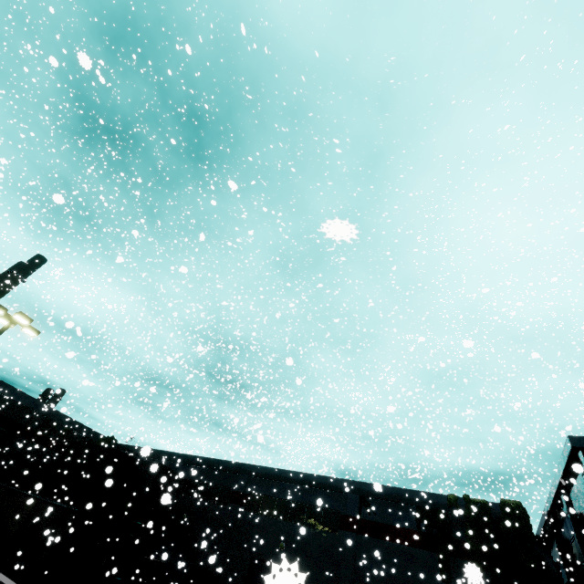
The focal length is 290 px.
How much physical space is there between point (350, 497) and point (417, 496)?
5145mm

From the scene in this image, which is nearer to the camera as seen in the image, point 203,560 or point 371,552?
point 371,552

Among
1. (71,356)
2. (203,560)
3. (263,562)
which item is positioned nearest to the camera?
(71,356)

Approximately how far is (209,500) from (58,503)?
48.6 feet

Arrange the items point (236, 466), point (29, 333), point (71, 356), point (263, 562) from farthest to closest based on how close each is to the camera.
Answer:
point (236, 466) > point (263, 562) > point (29, 333) > point (71, 356)

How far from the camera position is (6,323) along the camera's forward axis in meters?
15.4

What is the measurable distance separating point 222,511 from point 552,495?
30.9 meters

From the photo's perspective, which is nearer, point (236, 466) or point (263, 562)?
point (263, 562)

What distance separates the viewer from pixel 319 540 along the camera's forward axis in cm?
2273

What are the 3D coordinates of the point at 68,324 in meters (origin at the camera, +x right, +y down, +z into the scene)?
(-2.47, 0.36, 3.23)

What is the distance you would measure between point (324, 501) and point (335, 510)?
1115 mm

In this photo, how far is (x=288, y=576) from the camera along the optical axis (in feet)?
3.40

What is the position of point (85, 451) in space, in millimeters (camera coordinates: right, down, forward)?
(-15959, 12295, 22547)

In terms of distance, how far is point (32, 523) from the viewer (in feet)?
54.0

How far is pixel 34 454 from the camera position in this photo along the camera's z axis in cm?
3169

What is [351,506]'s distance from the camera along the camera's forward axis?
23266 mm

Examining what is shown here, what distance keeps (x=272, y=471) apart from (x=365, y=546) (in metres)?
9.88

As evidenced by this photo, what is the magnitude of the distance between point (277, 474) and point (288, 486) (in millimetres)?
1549

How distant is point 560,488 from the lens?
83.3 feet

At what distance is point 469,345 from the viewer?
3209 millimetres

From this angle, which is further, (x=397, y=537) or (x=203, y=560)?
(x=203, y=560)

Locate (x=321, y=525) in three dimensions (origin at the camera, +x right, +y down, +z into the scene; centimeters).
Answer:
(239, 1878, 2352)

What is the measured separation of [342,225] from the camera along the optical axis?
0.74 metres
